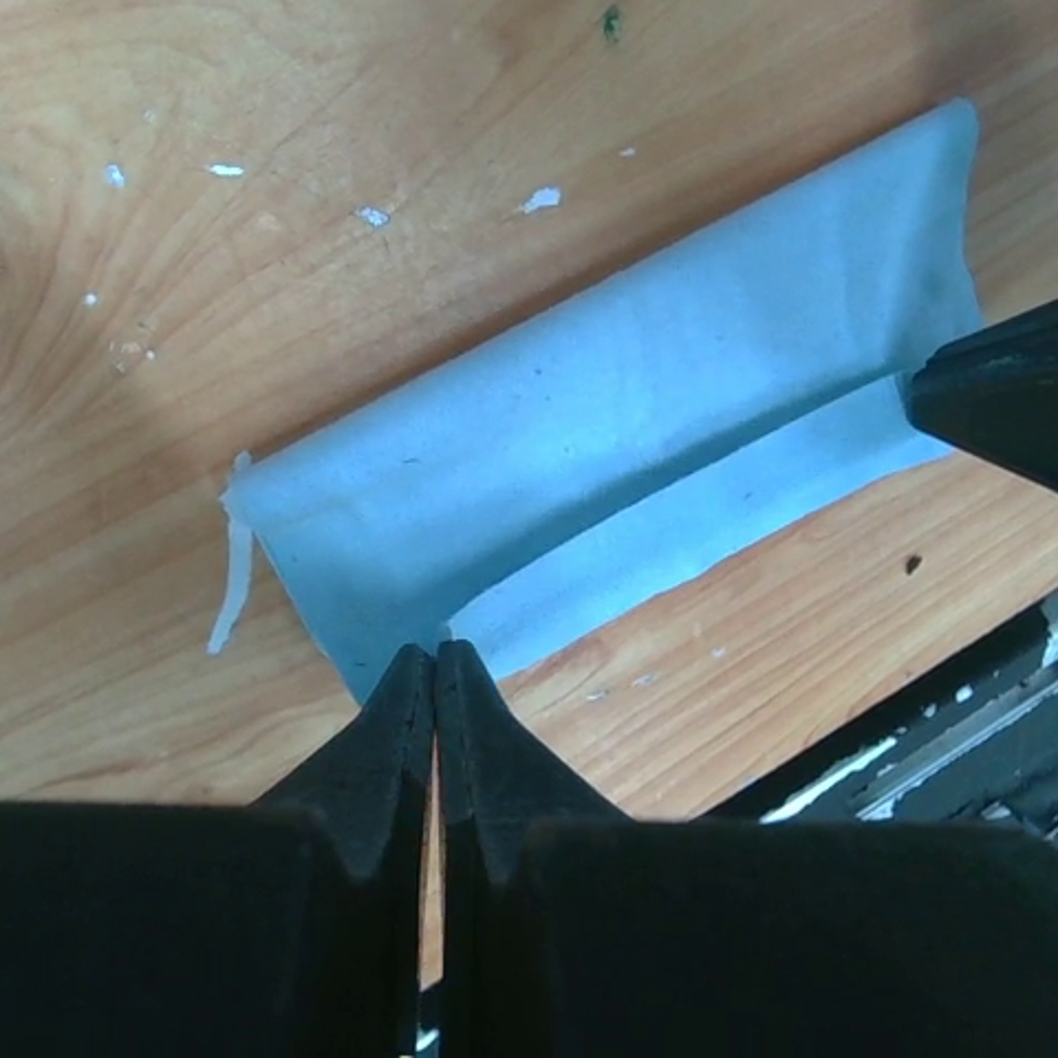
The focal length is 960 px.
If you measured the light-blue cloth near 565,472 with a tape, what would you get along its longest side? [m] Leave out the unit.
0.133
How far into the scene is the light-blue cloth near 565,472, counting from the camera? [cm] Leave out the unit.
16.0
